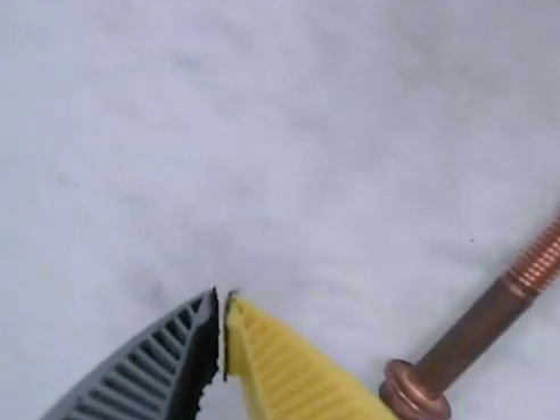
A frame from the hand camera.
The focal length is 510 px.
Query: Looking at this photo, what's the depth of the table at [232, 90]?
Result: 15.8 cm
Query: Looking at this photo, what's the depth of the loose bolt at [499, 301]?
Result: 12.6 cm
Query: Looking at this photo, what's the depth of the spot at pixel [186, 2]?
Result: 16.0 cm
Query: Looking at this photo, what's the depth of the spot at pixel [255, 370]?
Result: 10.3 cm
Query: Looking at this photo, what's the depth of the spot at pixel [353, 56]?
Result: 14.2 cm
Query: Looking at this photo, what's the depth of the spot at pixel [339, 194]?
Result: 14.9 cm
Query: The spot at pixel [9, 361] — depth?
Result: 22.0 cm
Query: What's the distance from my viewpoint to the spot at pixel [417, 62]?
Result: 13.6 cm
